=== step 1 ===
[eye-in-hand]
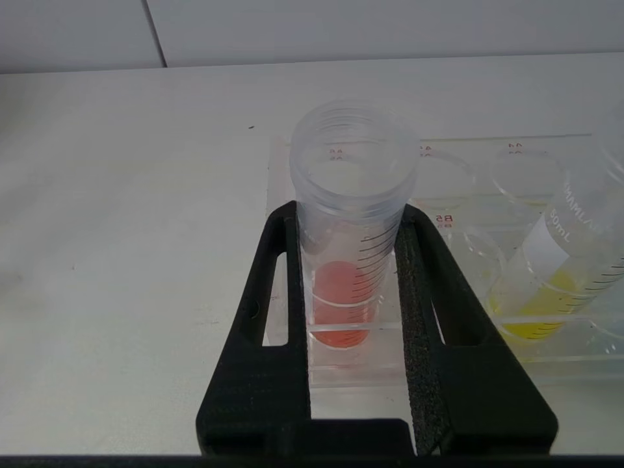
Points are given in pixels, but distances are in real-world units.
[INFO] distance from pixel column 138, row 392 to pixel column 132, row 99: 22.5 cm
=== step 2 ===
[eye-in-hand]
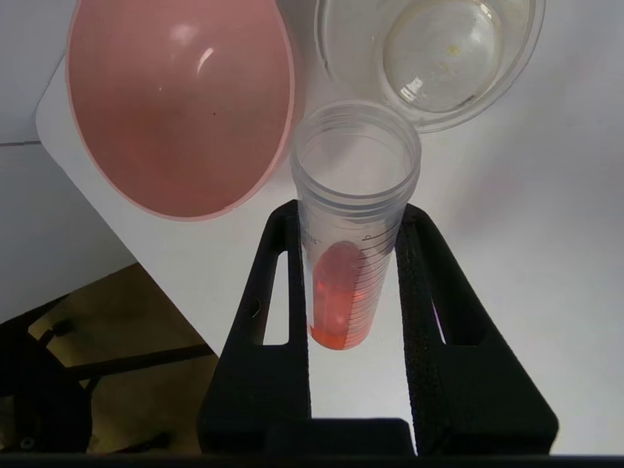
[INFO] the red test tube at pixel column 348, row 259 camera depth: 12.0 cm
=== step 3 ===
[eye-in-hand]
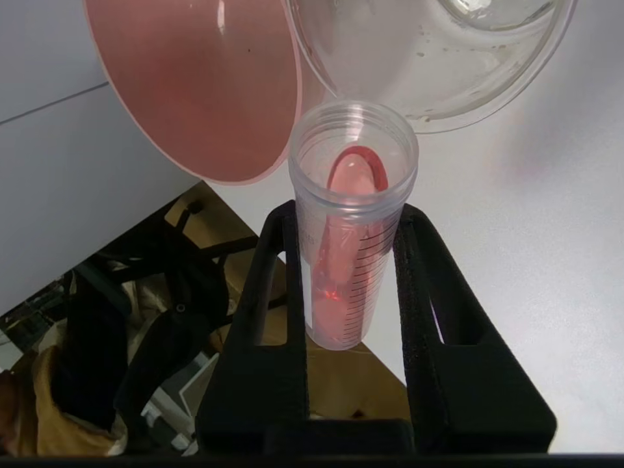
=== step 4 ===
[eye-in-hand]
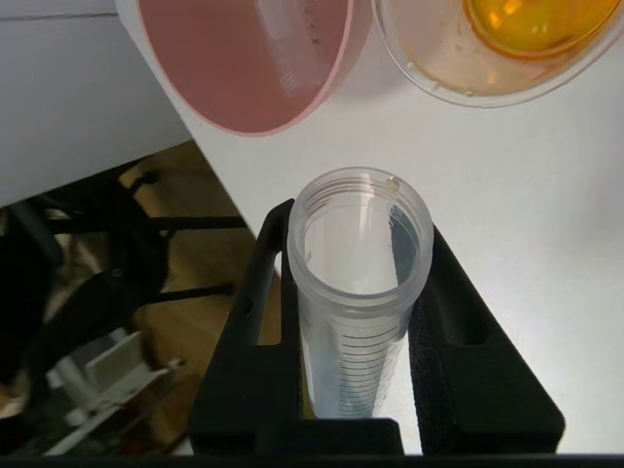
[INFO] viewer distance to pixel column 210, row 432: 6.4 cm
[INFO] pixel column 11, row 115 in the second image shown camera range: 35.0 cm
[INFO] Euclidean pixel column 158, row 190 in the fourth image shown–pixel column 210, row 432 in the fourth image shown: 194.1 cm
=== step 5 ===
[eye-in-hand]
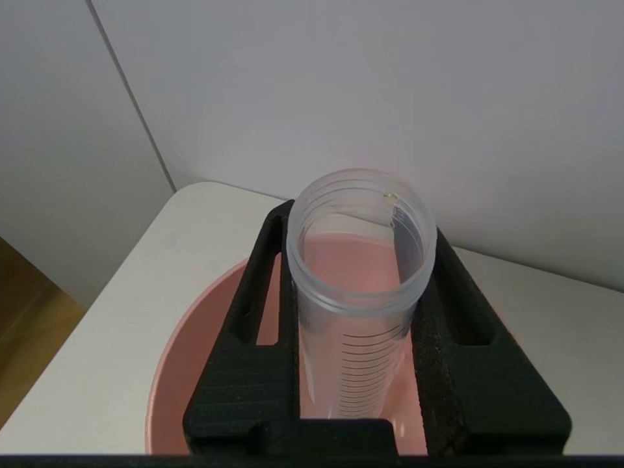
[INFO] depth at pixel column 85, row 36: 25.2 cm
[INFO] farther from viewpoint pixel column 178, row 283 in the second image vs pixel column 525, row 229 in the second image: pixel column 178, row 283 in the second image
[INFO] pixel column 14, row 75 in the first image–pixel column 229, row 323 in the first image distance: 29.8 cm
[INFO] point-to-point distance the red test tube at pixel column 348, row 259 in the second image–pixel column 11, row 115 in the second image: 36.7 cm
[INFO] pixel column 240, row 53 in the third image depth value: 27.5 cm
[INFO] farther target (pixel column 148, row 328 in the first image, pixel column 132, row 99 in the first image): pixel column 132, row 99 in the first image
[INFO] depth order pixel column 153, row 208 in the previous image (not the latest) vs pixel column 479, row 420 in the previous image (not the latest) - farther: pixel column 153, row 208 in the previous image (not the latest)
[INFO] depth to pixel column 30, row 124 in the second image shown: 37.4 cm
